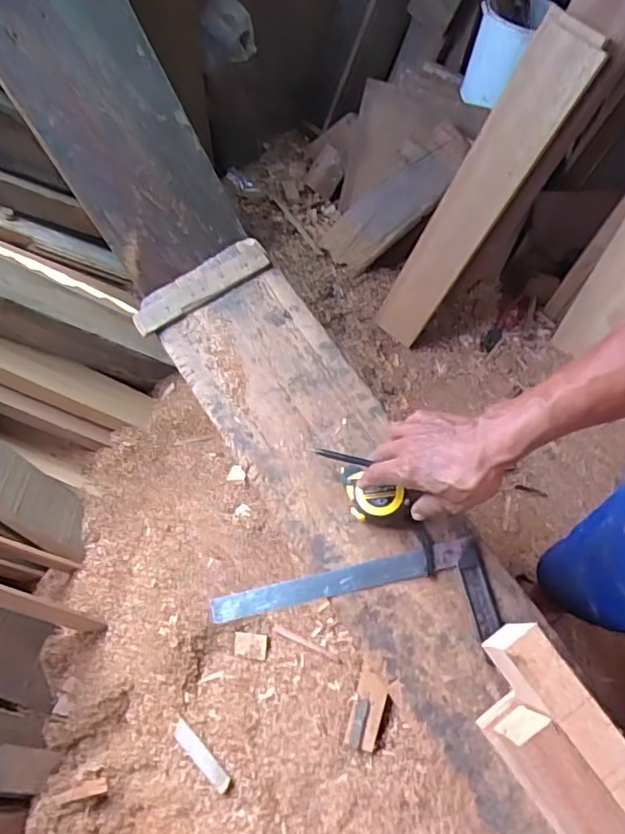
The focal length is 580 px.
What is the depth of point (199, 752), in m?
0.77
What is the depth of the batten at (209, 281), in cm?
78.7
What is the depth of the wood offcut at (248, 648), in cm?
86.7
